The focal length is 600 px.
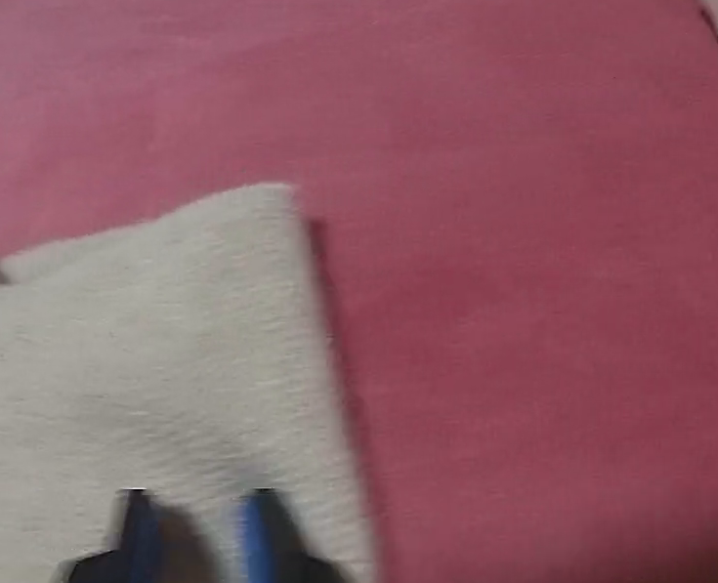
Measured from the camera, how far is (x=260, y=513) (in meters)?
0.100

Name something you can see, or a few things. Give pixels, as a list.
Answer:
- pink bedcover (542,178)

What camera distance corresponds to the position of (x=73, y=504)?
11.5 cm

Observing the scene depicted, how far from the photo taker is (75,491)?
11.6cm

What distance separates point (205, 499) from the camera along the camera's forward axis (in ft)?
0.372

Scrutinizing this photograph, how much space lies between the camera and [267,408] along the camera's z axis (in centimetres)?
12.6

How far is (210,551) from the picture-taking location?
0.349 feet

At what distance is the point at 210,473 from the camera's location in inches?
4.61

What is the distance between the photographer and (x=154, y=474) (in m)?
0.117
